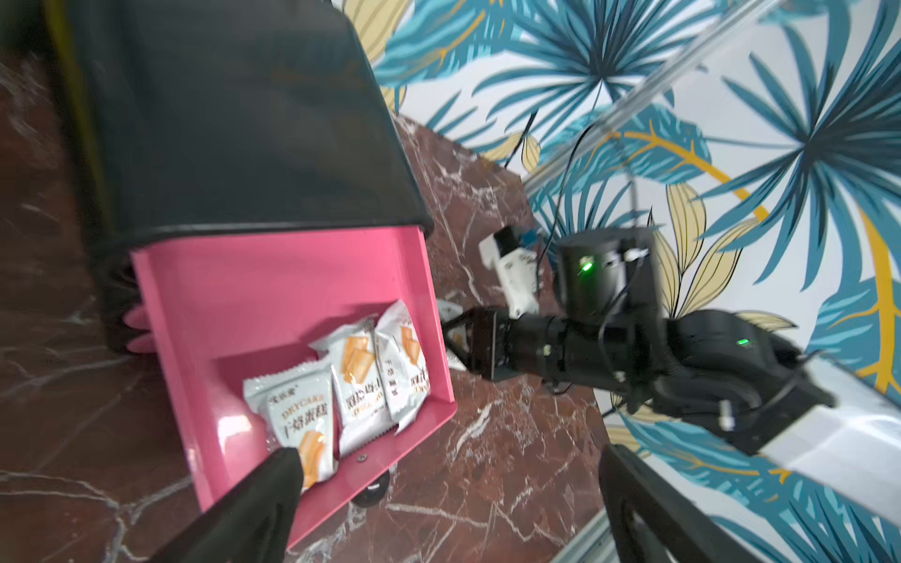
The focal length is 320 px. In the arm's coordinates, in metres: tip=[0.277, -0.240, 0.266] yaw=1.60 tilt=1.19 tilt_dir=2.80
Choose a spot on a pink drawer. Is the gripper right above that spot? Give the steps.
Pink drawer: pixel (273, 292)
Where the gripper would land: (238, 484)
Error right in the image ≈ -0.038 m, ignoring height (the point only appears right of the landing spot because of the viewpoint)
Error up in the image ≈ 0.095 m
Image right, in the arm's axes = (cos(yaw), sin(yaw)) = (cos(1.60), sin(1.60)) = (-0.029, 1.000)
Image up, in the arm's axes = (-sin(yaw), cos(yaw)) = (-1.000, -0.029)
Move = error right * image right + error up * image up = -0.038 * (-0.029, 1.000) + 0.095 * (-1.000, -0.029) = (-0.094, -0.041) m
Target = tip + move = (0.277, -0.240) + (-0.094, -0.041) = (0.183, -0.281) m
Distance to move = sqrt((-0.094)^2 + (-0.041)^2) = 0.103 m
Lined up (within 0.02 m)? 0.103 >= 0.02, so no
